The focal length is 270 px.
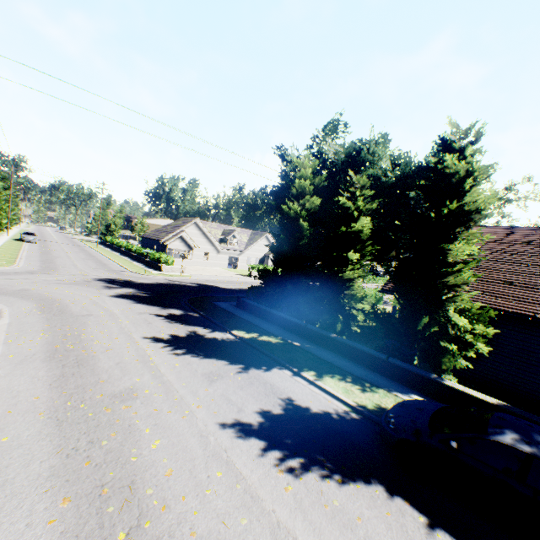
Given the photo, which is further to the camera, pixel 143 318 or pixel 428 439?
pixel 143 318

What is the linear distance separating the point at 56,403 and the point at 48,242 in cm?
5256

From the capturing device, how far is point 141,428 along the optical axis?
6.29 m

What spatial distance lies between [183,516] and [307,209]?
15.4 meters

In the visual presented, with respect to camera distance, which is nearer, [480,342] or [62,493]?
[62,493]

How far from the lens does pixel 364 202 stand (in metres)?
14.9

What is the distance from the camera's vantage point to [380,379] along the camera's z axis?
1075 centimetres

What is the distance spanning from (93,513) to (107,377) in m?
4.44

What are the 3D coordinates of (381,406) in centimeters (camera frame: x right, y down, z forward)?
(360, 438, 869)

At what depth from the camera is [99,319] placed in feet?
42.8

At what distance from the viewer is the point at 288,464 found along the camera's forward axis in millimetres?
5867

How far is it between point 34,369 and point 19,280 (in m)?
14.1

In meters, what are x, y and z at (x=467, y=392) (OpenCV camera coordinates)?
(6.65, 4.15, 9.12)

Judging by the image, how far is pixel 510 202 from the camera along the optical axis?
31969 millimetres

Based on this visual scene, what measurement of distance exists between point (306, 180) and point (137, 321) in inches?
484

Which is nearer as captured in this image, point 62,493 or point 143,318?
point 62,493

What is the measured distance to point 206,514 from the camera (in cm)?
454

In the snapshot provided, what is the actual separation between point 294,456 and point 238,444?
1316 millimetres

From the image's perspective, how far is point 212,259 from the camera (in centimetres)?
4653

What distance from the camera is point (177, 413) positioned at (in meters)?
7.02

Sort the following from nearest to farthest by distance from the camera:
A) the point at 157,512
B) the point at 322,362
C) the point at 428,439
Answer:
the point at 157,512, the point at 428,439, the point at 322,362

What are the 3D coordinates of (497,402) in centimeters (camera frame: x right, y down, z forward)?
(724, 421, 860)

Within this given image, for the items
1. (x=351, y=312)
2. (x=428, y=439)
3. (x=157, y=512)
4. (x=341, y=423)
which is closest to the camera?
(x=157, y=512)
